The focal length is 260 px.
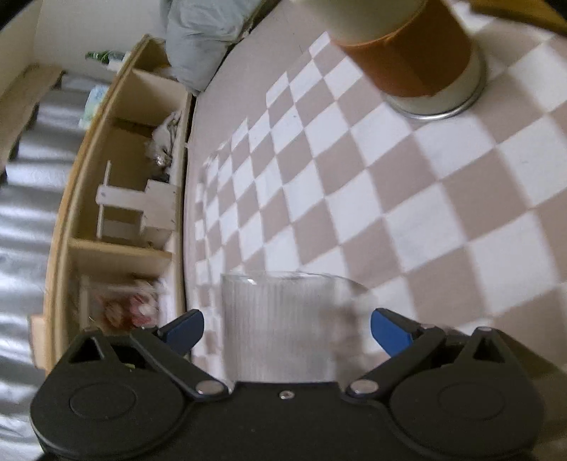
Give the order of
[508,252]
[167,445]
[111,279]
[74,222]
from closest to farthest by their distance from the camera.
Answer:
1. [167,445]
2. [508,252]
3. [74,222]
4. [111,279]

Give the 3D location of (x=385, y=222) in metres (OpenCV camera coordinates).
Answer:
(0.056, -0.015, 0.148)

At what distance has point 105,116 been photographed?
54.3 centimetres

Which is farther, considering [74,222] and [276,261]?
[74,222]

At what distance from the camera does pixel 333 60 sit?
0.641 ft

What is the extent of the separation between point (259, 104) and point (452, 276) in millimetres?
284

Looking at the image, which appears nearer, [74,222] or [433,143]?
[433,143]

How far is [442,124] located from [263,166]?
0.179 metres

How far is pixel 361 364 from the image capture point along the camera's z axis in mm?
148

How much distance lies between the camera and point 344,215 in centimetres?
17.4

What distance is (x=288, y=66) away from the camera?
0.382 meters

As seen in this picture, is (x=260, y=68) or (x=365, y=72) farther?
(x=260, y=68)

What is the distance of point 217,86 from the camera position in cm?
63.9

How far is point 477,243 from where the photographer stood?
10.5cm

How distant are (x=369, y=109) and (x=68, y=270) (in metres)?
0.607

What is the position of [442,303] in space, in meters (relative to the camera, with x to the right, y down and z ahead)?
(0.077, 0.029, 0.116)

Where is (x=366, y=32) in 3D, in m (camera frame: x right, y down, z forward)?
(0.034, -0.095, 0.084)

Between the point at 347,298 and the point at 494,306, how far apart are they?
0.093m

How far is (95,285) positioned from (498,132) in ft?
2.172

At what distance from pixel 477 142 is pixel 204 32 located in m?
0.824

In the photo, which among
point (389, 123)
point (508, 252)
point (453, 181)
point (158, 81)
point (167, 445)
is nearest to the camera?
point (167, 445)

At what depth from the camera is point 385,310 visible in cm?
12.5

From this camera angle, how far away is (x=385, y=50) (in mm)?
90
